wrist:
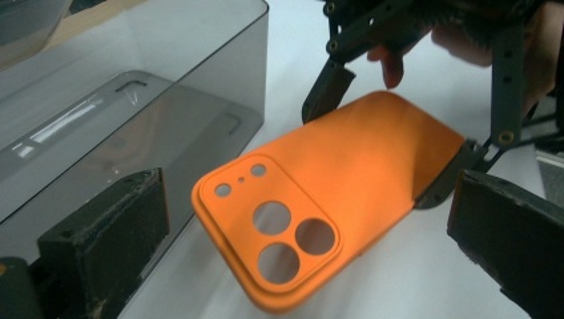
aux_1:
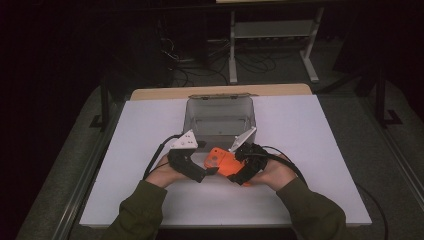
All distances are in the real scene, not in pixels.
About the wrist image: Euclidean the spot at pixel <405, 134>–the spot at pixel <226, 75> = 0.112m
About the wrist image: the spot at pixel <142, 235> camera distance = 0.074m
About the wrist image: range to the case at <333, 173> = 0.151m
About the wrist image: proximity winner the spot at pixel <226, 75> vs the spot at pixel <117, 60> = The spot at pixel <226, 75>
